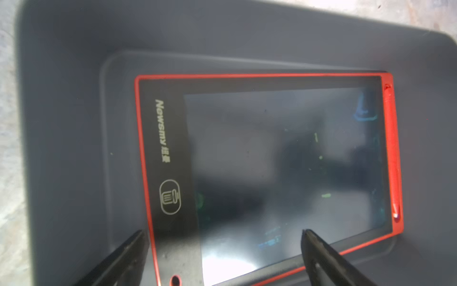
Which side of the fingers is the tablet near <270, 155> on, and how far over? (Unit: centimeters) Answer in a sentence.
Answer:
For the fingers to line up with the tablet near <270, 155>, the hand should shift 3.9 cm to the right.
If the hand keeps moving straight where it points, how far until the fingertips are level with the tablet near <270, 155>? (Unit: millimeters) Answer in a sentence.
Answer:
The approach depth from the fingertips to the tablet near <270, 155> is about 59 mm.
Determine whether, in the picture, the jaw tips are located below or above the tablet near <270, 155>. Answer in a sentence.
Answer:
In the picture, the jaw tips are below the tablet near <270, 155>.
